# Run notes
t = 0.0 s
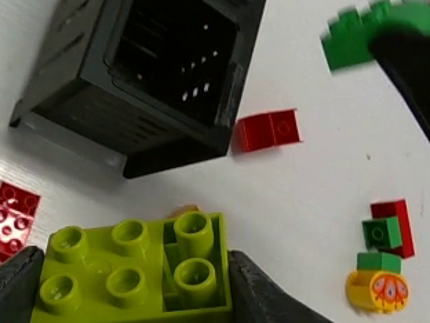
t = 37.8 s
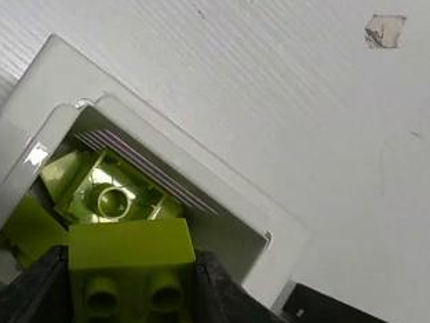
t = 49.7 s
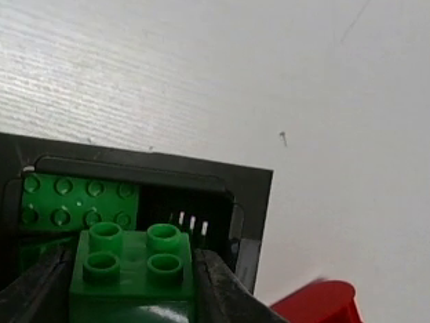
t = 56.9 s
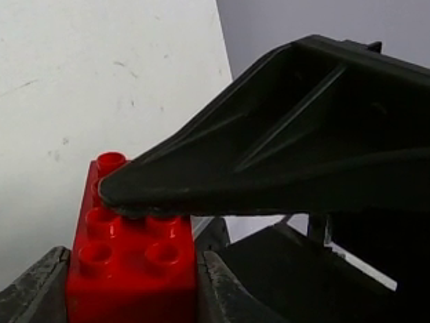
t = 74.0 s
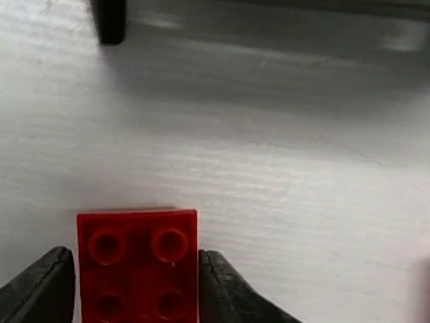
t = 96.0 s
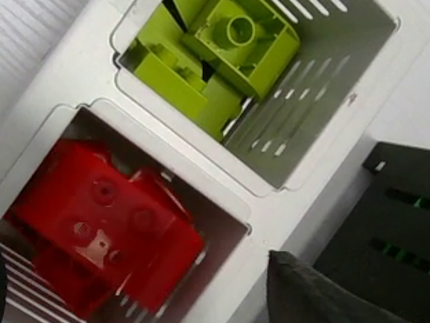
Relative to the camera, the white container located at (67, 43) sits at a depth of 6.6 inches.
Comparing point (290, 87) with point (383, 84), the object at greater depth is point (290, 87).
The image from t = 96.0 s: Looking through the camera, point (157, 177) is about 7.8 inches away.
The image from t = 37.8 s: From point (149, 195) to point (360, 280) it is 7.7 inches.
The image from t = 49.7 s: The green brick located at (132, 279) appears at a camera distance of 5.3 inches.
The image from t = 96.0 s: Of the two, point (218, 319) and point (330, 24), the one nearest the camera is point (218, 319).
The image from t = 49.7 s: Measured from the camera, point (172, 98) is 12.8 inches away.
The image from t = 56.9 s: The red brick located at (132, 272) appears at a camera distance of 5.0 inches.
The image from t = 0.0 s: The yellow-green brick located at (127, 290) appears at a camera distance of 4.5 inches.
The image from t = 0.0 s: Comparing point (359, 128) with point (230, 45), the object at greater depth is point (359, 128).
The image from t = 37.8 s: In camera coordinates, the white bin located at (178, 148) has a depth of 6.5 inches.
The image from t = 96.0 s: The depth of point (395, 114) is 14.6 inches.
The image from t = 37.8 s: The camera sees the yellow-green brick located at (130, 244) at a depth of 5.2 inches.
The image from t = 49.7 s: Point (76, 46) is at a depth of 11.8 inches.
